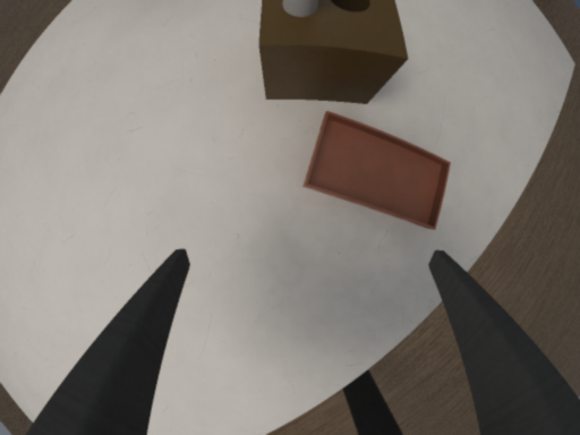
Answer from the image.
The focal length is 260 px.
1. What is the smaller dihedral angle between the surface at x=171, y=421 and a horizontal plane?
0°
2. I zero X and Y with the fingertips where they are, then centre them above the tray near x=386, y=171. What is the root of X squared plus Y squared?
7.2 centimeters
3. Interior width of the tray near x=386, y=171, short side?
4.9 centimeters
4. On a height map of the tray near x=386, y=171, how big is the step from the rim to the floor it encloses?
1.0 centimeters
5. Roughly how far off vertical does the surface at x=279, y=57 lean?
0°
